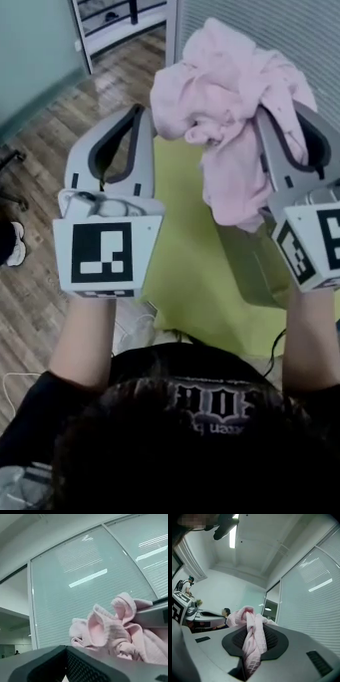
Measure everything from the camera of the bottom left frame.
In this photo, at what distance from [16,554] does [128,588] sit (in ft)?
5.82

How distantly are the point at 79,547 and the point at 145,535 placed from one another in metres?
0.75

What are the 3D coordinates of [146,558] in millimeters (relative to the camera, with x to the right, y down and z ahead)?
(596, -360, 878)

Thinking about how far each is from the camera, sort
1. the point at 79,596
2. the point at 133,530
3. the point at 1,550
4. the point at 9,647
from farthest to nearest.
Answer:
the point at 9,647
the point at 1,550
the point at 133,530
the point at 79,596

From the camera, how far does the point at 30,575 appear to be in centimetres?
116.0

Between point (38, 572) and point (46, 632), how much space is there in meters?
0.74

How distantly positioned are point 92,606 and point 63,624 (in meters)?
0.29

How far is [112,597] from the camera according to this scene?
0.84 m

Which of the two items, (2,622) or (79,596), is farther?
(2,622)

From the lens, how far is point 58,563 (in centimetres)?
111.1

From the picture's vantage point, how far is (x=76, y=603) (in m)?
0.89

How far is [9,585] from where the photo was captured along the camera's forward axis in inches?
77.82

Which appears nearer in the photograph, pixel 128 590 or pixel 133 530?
pixel 128 590

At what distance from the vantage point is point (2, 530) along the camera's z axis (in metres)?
1.40

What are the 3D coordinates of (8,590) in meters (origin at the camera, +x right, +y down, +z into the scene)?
(-1.705, -0.174, 1.922)

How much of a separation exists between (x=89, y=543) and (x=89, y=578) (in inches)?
18.13

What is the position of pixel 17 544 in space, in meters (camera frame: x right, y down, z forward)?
(-1.263, -1.062, 1.582)

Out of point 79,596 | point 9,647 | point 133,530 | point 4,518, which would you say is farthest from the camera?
point 9,647

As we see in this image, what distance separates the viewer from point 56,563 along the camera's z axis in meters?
1.12

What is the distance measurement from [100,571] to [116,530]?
62.8 cm

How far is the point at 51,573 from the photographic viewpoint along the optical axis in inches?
42.65

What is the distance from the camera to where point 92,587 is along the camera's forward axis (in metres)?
0.91

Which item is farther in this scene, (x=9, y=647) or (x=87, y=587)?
(x=9, y=647)
